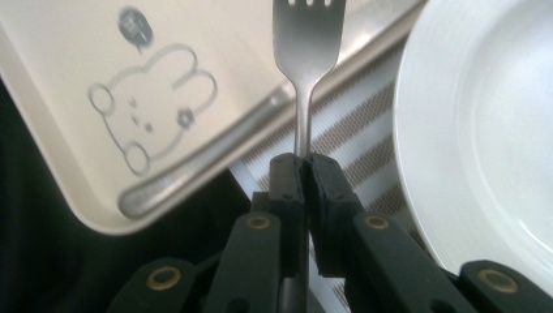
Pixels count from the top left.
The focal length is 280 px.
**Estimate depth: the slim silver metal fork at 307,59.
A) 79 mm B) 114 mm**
B) 114 mm

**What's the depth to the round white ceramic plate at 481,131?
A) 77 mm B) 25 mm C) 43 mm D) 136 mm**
D) 136 mm

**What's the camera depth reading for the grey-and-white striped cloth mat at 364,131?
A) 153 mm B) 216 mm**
A) 153 mm

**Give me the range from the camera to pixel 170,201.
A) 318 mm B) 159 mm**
B) 159 mm

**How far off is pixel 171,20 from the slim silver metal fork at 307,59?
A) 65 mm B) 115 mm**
B) 115 mm

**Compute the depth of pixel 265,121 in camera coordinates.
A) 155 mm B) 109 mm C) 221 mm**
A) 155 mm

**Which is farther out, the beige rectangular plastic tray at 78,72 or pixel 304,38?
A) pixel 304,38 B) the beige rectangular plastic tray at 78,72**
B) the beige rectangular plastic tray at 78,72

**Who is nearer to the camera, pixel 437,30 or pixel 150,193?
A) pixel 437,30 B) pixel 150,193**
A) pixel 437,30

